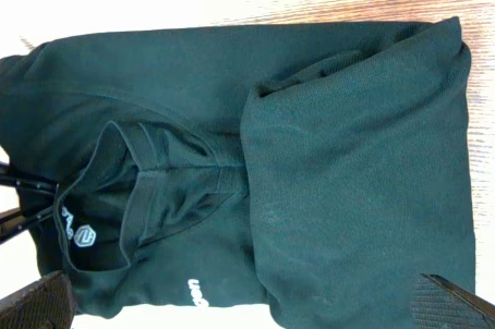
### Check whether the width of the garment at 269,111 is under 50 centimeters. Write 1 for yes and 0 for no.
1

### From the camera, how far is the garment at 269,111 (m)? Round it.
roughly 0.20 meters

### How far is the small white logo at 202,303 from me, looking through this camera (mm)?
roughly 278 millimeters

